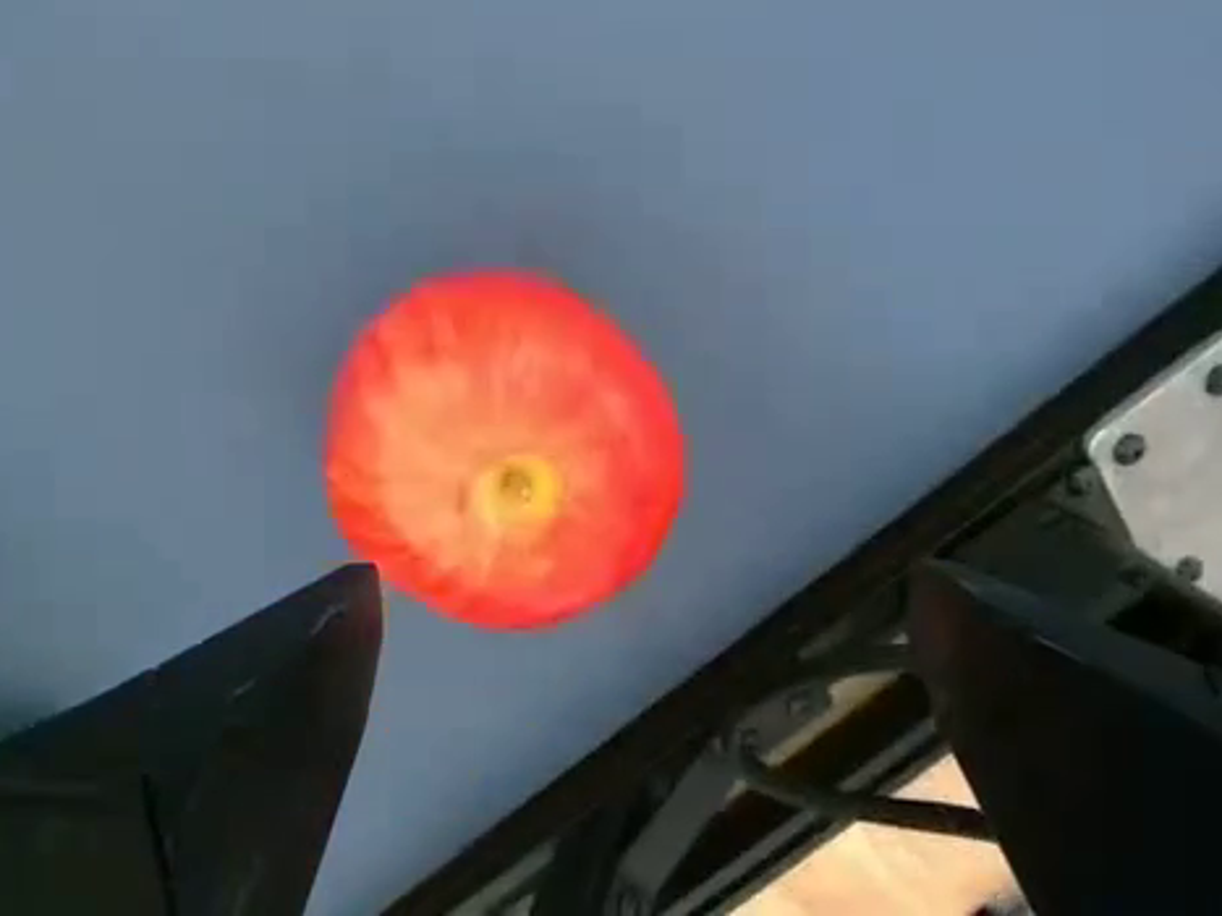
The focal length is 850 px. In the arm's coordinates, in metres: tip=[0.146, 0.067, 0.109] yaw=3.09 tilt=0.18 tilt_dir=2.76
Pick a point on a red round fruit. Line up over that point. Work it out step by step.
Red round fruit: pixel (503, 446)
Where the gripper would land: (572, 448)
Offset right in the picture ≈ -0.013 m
Offset up in the picture ≈ 0.001 m
Picture right, in the arm's axes = (cos(yaw), sin(yaw)) = (cos(3.09), sin(3.09)) = (-0.999, 0.052)
Picture up, in the arm's axes = (-sin(yaw), cos(yaw)) = (-0.052, -0.999)
Move = offset right × picture right + offset up × picture up = -0.013 × (-0.999, 0.052) + 0.001 × (-0.052, -0.999) = (0.013, -0.002) m
New position = tip + move = (0.146, 0.067) + (0.013, -0.002) = (0.159, 0.065) m
Distance to move = √(0.013² + (-0.002)²) = 0.013 m
Already lined up (within 0.02 m)? 0.013 < 0.02, so yes
